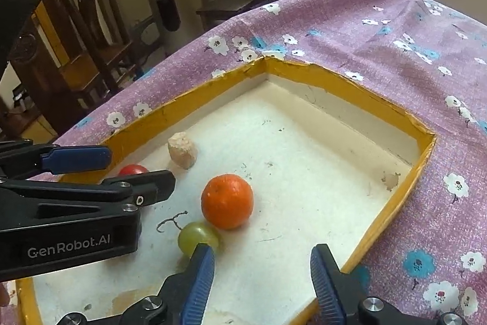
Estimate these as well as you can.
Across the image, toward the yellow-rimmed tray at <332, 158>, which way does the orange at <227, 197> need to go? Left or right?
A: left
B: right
B: right

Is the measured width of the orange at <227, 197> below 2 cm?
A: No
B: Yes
A: No

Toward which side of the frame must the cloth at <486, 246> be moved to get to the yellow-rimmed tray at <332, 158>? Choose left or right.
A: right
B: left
B: left

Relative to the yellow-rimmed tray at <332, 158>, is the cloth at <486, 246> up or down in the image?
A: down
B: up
A: down

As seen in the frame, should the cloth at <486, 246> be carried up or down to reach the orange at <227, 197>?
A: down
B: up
B: up

